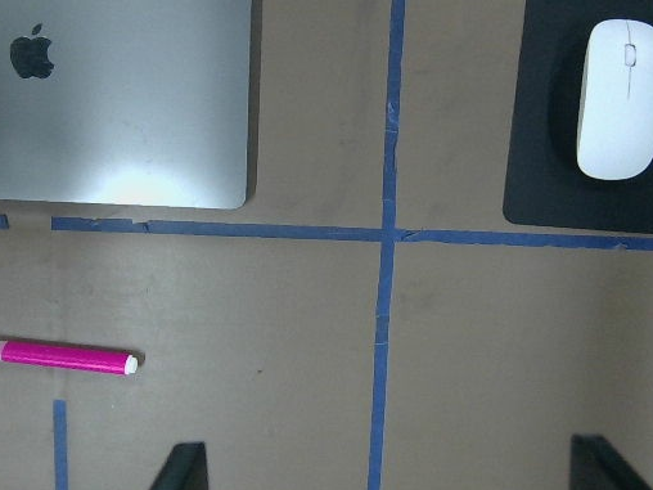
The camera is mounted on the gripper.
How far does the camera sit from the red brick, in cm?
not in the image
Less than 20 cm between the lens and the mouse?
no
